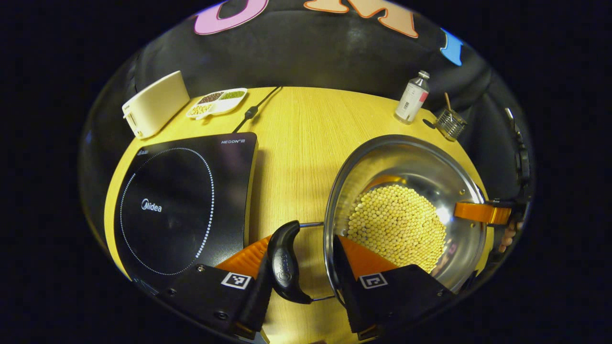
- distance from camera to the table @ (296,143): 25 centimeters
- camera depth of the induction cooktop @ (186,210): 12 centimeters
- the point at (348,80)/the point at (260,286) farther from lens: the point at (348,80)
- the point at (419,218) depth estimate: 17 centimeters
